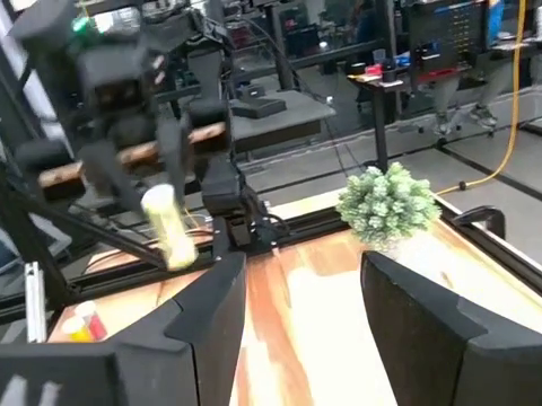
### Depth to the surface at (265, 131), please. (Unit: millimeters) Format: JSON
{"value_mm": 1012}

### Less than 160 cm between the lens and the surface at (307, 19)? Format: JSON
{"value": false}

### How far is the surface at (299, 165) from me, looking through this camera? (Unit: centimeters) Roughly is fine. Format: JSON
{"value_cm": 343}

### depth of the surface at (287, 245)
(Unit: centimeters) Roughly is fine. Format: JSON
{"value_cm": 70}

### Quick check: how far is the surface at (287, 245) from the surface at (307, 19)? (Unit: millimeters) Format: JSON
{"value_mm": 3237}

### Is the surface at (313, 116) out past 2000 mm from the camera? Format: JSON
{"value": false}

